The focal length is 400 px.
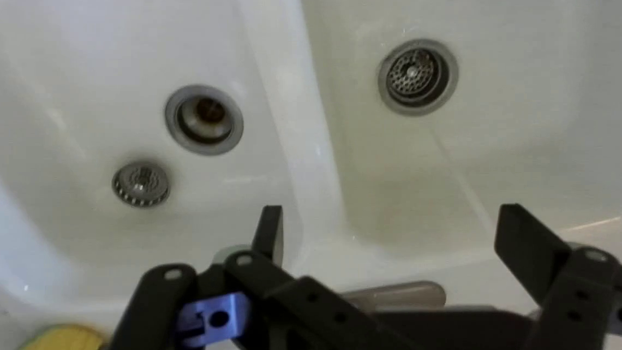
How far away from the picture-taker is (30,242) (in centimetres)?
53.0

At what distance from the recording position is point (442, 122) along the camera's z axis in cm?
59.2

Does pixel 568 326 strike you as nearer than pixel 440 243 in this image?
Yes

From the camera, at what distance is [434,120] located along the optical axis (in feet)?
1.941

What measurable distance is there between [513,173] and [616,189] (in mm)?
121

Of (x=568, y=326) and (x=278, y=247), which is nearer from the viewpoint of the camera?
(x=568, y=326)

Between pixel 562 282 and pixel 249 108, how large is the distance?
509 mm

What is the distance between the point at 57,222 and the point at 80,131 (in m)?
0.133

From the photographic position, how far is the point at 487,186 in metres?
0.555

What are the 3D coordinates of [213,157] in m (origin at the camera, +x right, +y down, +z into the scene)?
(-0.149, -0.027, 0.610)

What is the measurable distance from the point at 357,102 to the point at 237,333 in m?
0.497

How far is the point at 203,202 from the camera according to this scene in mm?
640

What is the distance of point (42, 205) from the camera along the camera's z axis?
556mm

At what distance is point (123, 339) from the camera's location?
0.086 meters

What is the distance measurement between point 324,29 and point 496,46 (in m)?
0.231

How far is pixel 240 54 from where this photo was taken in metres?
0.525

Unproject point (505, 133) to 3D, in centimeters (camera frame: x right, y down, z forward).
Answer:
(28.9, -6.2, 59.1)

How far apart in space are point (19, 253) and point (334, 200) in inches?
16.04

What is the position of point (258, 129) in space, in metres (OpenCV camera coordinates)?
(-0.076, -0.066, 0.584)

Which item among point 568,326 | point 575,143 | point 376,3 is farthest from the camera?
point 575,143

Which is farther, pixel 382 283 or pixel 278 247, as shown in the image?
pixel 382 283

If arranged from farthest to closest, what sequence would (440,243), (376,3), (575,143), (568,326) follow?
(575,143)
(376,3)
(440,243)
(568,326)

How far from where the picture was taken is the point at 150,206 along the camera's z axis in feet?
2.124
